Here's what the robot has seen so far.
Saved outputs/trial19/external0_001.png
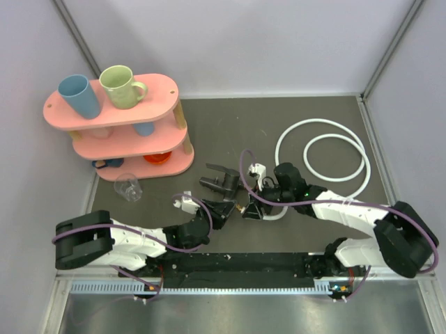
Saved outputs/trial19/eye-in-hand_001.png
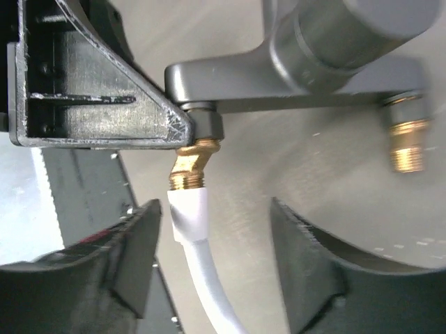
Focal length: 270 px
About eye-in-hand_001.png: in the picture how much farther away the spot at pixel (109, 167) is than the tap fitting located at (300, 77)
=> Close to 176 mm.
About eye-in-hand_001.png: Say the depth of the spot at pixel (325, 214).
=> That's 212 mm.
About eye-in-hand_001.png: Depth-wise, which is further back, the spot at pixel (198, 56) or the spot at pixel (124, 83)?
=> That would be the spot at pixel (198, 56).
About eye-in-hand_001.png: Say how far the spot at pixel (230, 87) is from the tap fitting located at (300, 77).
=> They're about 36 mm apart.
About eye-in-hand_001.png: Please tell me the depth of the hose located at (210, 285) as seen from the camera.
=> 148 mm or so.
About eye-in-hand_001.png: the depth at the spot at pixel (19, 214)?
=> Estimated at 369 mm.
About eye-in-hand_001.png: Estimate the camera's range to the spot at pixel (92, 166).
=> 324 mm, roughly.
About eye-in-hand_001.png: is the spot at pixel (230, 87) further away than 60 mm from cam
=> Yes.
